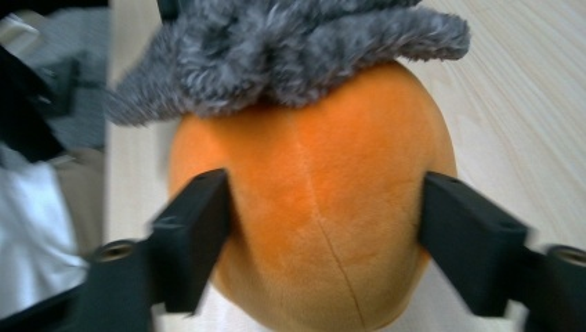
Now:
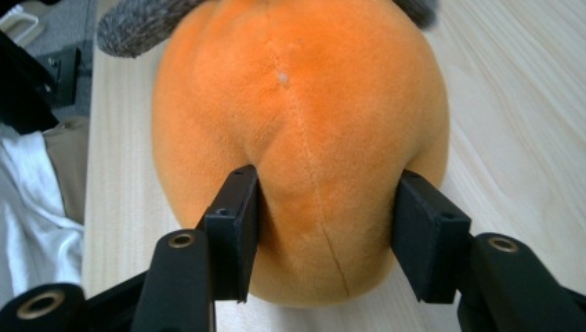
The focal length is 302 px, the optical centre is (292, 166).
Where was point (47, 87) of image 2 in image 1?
[45, 99]
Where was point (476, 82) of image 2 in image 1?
[485, 133]
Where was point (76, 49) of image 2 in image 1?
[74, 60]
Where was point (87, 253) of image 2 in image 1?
hidden
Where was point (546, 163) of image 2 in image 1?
[555, 219]
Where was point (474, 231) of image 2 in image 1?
hidden
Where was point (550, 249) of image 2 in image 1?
hidden
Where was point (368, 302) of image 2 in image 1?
out of view
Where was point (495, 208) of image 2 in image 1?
hidden
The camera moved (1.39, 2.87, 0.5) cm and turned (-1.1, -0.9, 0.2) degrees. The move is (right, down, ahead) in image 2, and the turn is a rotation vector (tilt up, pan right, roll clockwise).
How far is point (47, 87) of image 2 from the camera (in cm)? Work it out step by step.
Match in image 1: (45, 99)
Lens distortion: small
Corrected for the turn = (45, 99) rotated by (1.1, 0.9, -0.2) degrees = (52, 95)
Shift in y = 95 - 87 = 8 px, too small to triangulate
Depth by eye ~ 111.6 cm
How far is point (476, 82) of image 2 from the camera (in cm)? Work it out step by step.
Match in image 1: (485, 133)
Lens distortion: small
Corrected for the turn = (485, 133) rotated by (1.1, 0.9, -0.2) degrees = (492, 126)
Shift in y = 126 - 82 = 44 px
Pixels from centre = 126 - 166 = -40 px
Depth = (focal length * move down - pixels from centre * move ahead) / shift = (302 * 2.87 - (-40) * 0.5) / 44 = (866.74 - (-20)) / 44 = 886.74 / 44 = 20.2 cm
